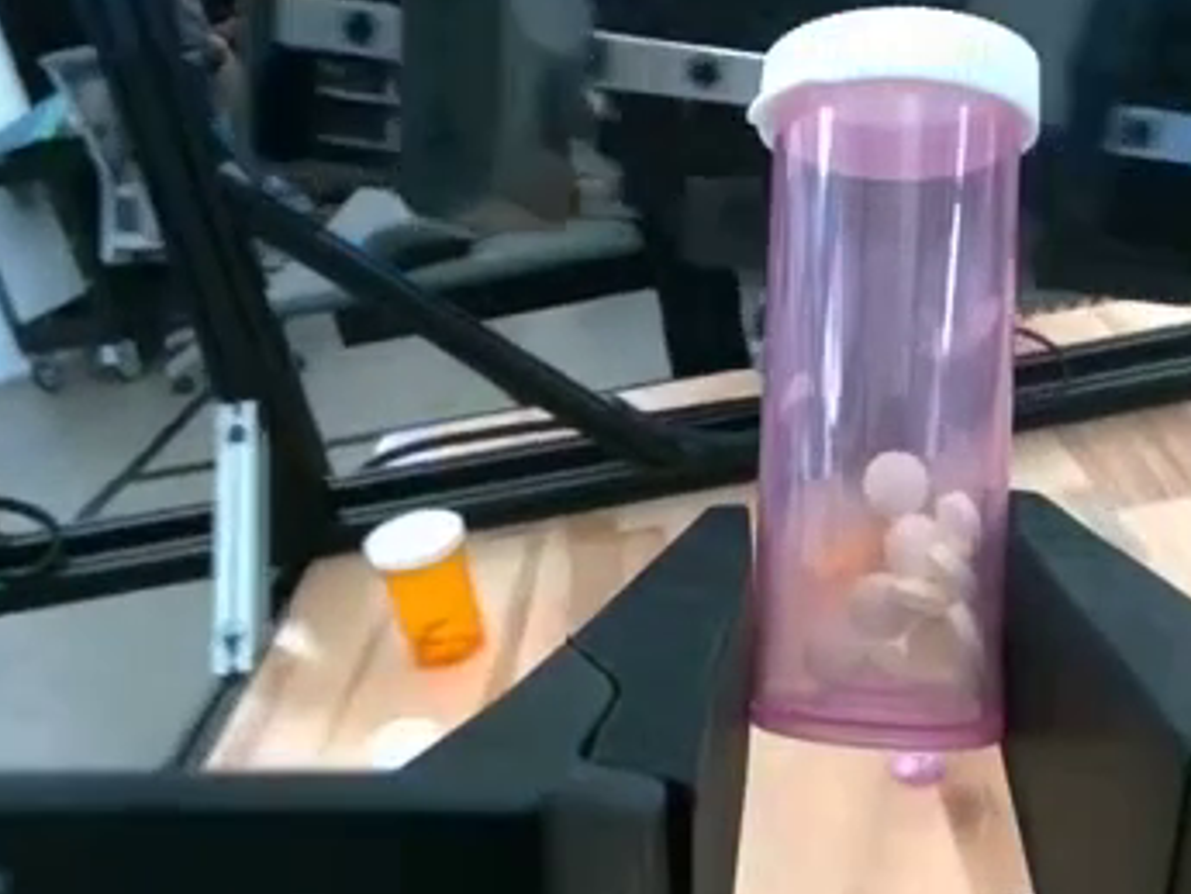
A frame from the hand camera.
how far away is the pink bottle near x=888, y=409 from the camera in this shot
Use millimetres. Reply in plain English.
Along the camera's viewing axis, the pink bottle near x=888, y=409 is 95 millimetres out.
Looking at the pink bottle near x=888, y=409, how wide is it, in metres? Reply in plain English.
Side to side, the width of the pink bottle near x=888, y=409 is about 0.022 metres.
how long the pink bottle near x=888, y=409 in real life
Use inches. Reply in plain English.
The true length of the pink bottle near x=888, y=409, not its pixel size, is 2.6 inches.
